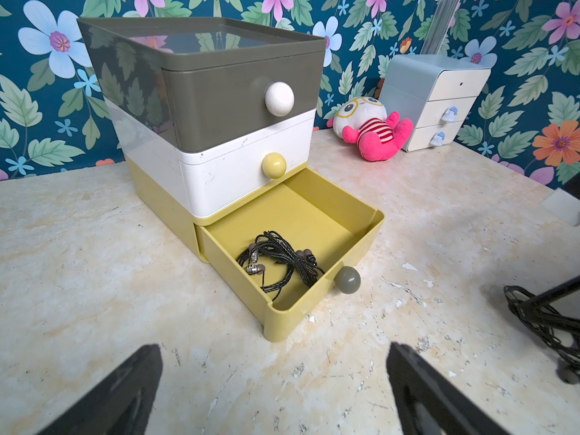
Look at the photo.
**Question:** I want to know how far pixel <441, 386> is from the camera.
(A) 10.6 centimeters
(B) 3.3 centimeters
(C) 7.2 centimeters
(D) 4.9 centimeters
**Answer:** (C)

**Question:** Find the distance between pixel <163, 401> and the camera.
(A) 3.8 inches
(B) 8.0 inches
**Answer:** (B)

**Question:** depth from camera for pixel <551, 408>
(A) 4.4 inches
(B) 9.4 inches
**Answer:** (B)

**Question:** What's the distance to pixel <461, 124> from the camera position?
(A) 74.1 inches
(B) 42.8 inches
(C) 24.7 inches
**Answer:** (C)

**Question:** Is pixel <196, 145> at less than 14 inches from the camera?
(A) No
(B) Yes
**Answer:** (B)

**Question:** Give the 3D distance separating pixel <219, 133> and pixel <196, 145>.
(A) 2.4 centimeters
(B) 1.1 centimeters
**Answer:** (A)

